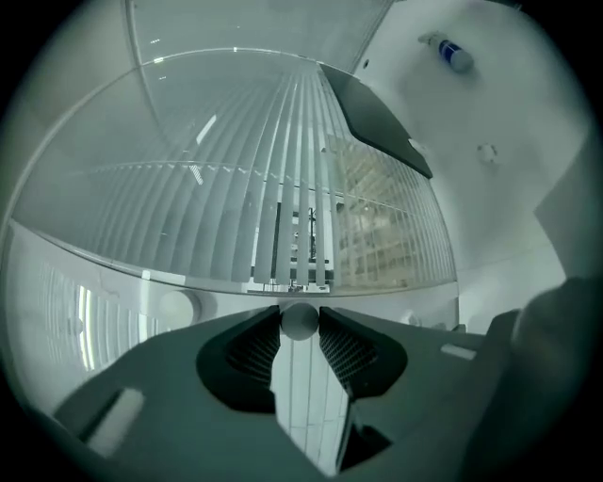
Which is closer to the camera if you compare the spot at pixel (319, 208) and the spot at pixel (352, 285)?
the spot at pixel (352, 285)

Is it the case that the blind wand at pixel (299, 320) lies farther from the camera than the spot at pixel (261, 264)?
no

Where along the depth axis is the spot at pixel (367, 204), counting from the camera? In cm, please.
18.9cm

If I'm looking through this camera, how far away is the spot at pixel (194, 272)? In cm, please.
10.6cm

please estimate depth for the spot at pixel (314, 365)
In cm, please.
10.0cm

